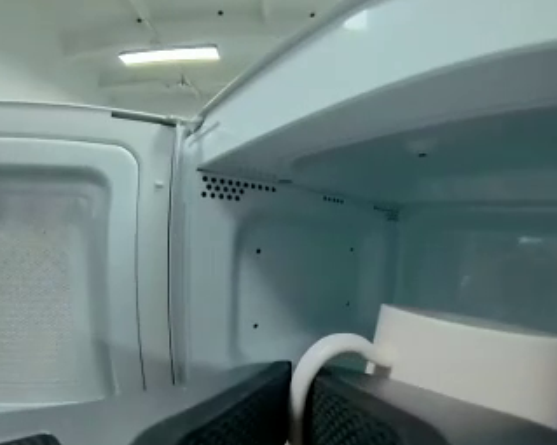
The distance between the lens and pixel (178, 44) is 288cm.
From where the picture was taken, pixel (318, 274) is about 24cm away.
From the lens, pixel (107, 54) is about 304cm away.
